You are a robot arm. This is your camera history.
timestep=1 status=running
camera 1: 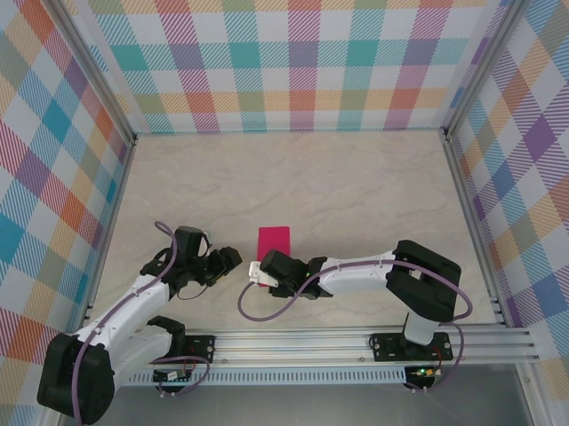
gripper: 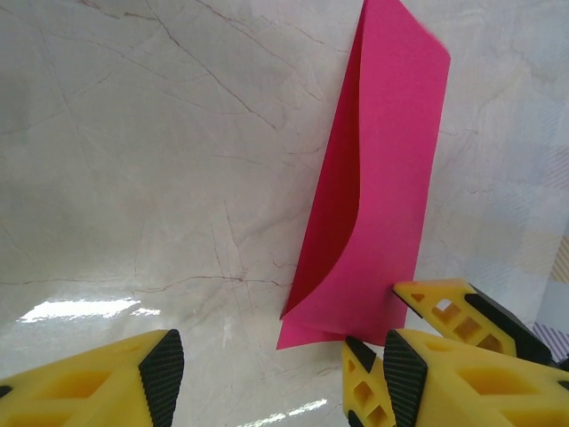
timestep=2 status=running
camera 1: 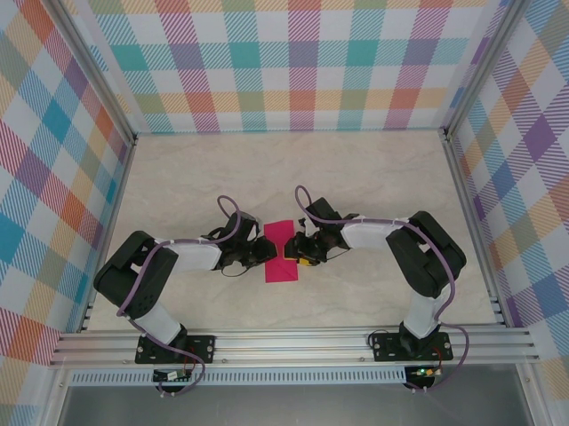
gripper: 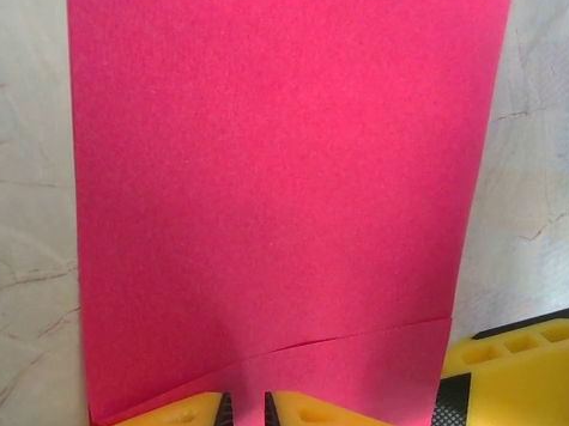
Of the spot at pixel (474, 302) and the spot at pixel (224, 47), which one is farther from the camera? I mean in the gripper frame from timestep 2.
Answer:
the spot at pixel (474, 302)
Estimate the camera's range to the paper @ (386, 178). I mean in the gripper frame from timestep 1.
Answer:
7.7 inches
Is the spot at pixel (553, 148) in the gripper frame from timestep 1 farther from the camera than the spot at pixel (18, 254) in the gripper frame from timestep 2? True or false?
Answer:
true
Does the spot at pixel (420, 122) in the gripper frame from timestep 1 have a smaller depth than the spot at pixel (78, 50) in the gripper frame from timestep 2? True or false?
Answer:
false
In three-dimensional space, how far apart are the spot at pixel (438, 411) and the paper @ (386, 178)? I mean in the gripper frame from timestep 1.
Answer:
5.8 inches
